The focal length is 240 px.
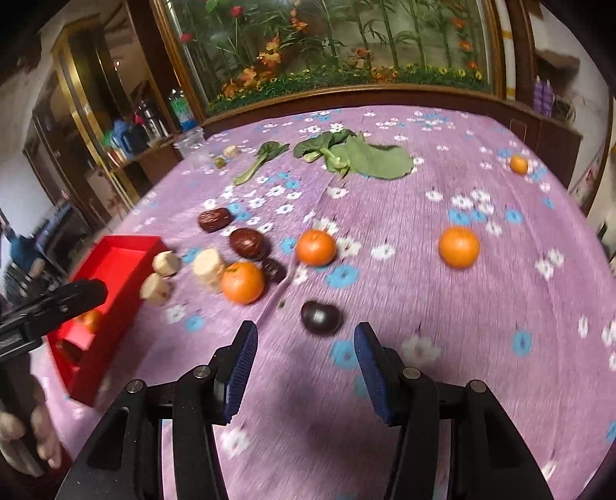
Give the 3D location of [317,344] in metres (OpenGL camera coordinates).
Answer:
(0.010, -0.056, -0.160)

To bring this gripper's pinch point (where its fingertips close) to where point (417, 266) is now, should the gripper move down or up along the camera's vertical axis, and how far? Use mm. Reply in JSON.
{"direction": "up", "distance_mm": 36}

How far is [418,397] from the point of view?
0.06 m

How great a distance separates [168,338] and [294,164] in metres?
0.30

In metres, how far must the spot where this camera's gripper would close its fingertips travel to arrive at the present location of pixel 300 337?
0.04

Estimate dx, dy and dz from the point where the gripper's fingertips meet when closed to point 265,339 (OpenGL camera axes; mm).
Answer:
(-31, -20, -42)

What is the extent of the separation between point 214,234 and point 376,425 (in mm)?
265

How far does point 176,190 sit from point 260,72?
3.476 feet

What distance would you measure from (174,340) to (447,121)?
634 millimetres

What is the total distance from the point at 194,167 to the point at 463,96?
1.27m

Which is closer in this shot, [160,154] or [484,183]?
[484,183]

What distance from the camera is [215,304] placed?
0.673ft

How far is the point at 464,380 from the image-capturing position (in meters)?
0.12

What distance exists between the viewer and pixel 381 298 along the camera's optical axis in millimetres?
172

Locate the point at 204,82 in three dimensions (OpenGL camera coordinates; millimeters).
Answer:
(-632, 1159, -1058)

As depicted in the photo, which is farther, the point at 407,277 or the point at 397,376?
the point at 407,277

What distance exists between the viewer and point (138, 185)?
1713 mm

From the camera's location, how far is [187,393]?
0.201ft

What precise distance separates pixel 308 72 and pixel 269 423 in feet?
4.67

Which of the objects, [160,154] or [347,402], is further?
[160,154]

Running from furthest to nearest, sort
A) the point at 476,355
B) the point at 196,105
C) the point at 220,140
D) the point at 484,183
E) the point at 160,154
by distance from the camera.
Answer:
the point at 160,154 → the point at 196,105 → the point at 220,140 → the point at 484,183 → the point at 476,355

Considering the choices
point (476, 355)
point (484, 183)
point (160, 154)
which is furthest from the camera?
point (160, 154)

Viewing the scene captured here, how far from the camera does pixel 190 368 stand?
6.52 inches

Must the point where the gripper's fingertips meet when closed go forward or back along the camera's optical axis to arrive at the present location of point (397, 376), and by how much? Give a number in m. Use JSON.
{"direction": "back", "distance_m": 0.057}

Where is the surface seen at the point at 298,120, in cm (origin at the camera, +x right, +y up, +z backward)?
(-1.6, 37.6, -52.8)

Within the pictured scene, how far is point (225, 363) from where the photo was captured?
0.08m

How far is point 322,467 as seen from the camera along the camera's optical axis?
103 mm
